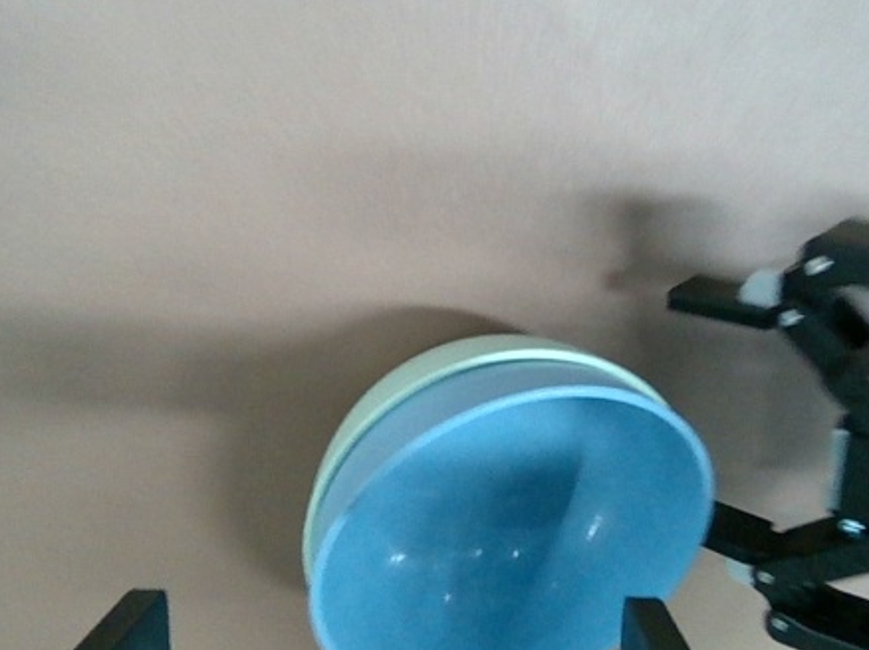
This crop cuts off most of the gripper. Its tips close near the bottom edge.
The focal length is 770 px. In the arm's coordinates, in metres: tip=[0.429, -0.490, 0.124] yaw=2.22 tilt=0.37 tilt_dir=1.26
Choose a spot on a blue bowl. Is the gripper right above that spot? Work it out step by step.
Blue bowl: pixel (524, 496)
Where the gripper would land: (349, 441)
Gap right in the picture ≈ 0.069 m
Gap up in the picture ≈ -0.050 m
Picture right, in the arm's axes = (cos(yaw), sin(yaw)) = (cos(2.22), sin(2.22)) = (-0.605, 0.797)
Picture up, in the arm's axes = (-sin(yaw), cos(yaw)) = (-0.797, -0.605)
Move = gap right × picture right + gap up × picture up = 0.069 × (-0.605, 0.797) + (-0.050) × (-0.797, -0.605) = (-0.002, 0.085) m
Goal = tip + move = (0.429, -0.490) + (-0.002, 0.085) = (0.427, -0.405) m
Length of the move = √((-0.002)² + 0.085²) = 0.085 m
Lined up (within 0.02 m)? 0.085 ≥ 0.02, so no
